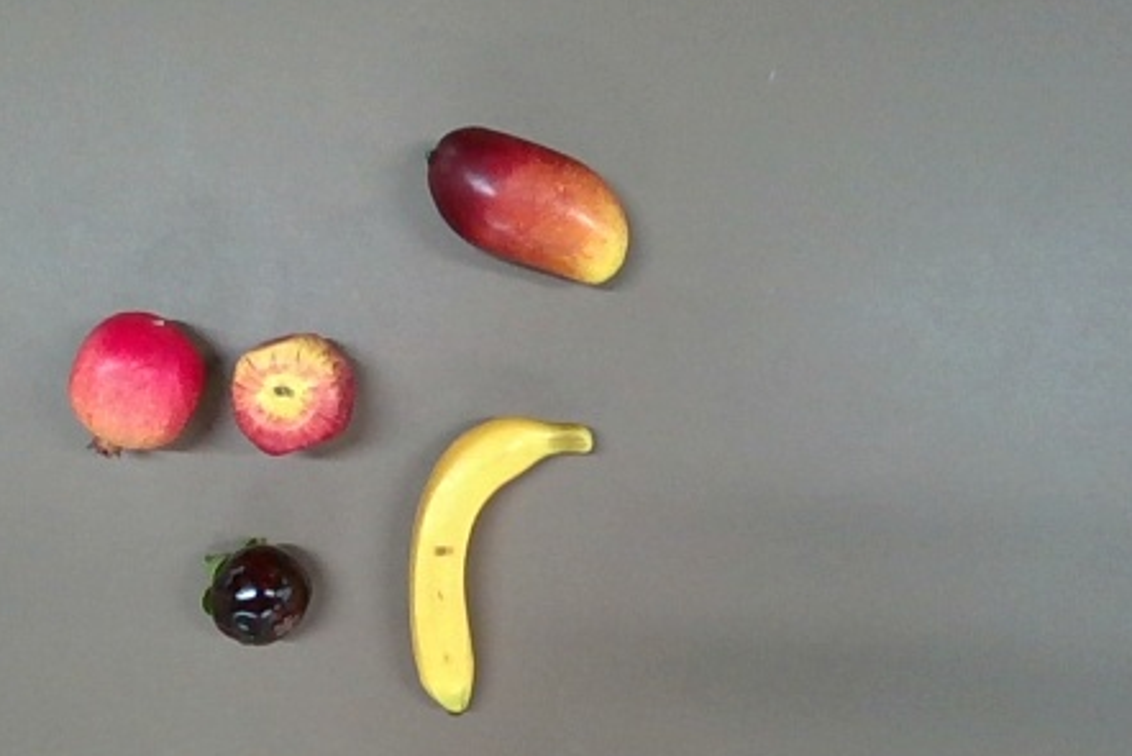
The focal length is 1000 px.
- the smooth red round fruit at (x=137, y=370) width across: 7 cm.
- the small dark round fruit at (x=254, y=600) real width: 6 cm.
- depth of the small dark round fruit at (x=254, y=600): 58 cm.
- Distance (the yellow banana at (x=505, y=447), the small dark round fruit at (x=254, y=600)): 17 cm.
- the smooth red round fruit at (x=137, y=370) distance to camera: 55 cm.
